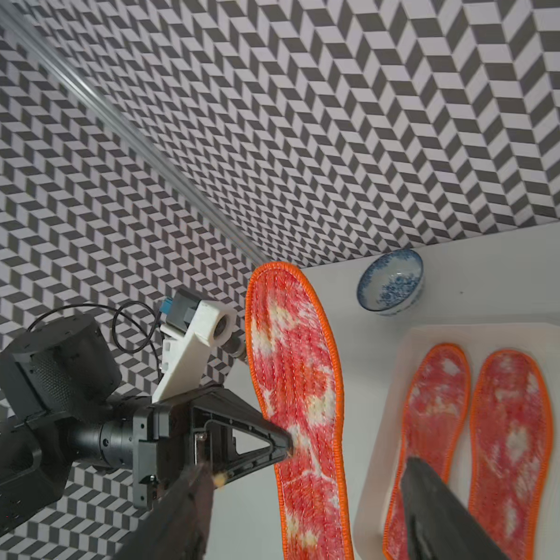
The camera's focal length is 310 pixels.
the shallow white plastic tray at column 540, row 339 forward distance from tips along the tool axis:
22.9 cm
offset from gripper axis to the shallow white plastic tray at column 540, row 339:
28.2 cm to the right, 11.1 cm down
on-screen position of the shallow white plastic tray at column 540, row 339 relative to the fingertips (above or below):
above
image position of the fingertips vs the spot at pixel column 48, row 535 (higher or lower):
higher
